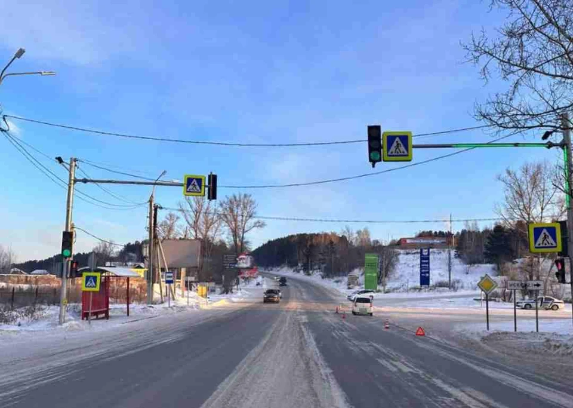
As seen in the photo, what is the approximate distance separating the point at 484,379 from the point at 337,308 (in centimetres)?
2980

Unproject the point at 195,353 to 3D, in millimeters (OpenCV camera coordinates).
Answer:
(-2531, 4165, 14016)

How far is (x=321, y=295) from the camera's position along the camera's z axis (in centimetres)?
7950

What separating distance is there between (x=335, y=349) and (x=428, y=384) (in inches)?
241

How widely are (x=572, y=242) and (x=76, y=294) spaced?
37.1m

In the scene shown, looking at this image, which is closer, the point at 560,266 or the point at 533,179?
the point at 560,266

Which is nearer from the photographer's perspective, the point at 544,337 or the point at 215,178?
the point at 544,337

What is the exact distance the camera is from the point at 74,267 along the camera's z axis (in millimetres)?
23281

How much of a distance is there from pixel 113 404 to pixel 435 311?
41104 millimetres

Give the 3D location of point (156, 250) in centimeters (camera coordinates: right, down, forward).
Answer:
(-1202, 431, 4666)

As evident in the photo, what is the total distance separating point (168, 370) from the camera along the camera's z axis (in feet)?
36.4

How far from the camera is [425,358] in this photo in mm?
13781

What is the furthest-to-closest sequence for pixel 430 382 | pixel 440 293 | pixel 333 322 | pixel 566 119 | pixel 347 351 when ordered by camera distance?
pixel 440 293 → pixel 333 322 → pixel 347 351 → pixel 566 119 → pixel 430 382

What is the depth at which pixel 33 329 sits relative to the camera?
67.2ft

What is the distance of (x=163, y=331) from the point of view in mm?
21703

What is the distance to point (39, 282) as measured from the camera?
70812mm

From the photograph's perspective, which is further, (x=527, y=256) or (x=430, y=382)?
(x=527, y=256)

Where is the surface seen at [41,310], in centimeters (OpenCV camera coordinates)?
(-1458, 636, 3000)

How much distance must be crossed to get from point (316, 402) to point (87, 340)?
40.6ft

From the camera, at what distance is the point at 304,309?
4278 centimetres

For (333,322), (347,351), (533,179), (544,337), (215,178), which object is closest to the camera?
(347,351)

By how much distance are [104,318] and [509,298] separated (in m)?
48.7
